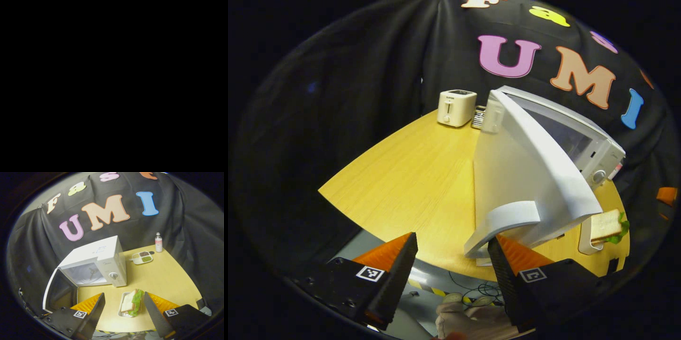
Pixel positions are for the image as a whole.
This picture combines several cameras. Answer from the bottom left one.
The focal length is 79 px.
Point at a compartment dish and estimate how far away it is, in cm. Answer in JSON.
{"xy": [141, 257], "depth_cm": 64.4}
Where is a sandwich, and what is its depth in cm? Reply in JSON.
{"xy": [131, 300], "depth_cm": 25.7}
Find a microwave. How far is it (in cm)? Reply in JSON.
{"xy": [99, 262], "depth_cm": 34.3}
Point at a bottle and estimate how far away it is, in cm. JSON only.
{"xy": [158, 242], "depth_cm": 58.1}
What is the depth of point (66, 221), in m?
0.54
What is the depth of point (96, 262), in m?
0.35
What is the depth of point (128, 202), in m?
0.48
